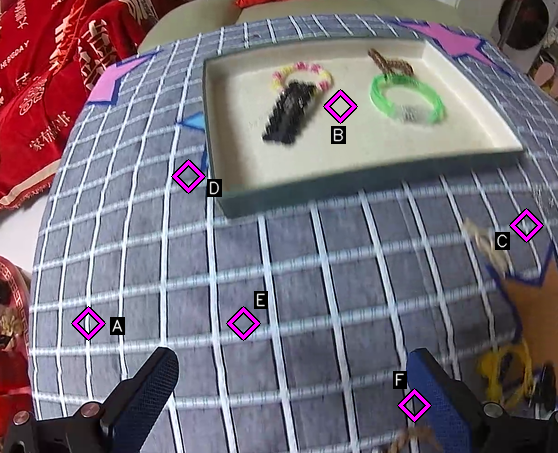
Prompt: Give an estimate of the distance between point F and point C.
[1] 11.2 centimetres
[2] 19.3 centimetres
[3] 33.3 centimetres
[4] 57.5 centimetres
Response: 2

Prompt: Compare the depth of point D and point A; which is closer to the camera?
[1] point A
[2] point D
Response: 1

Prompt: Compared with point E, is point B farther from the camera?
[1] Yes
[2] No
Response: 1

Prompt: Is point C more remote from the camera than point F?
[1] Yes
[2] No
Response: 1

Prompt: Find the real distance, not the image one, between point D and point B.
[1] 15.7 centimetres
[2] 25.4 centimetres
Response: 1

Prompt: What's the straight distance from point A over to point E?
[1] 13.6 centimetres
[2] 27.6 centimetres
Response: 1

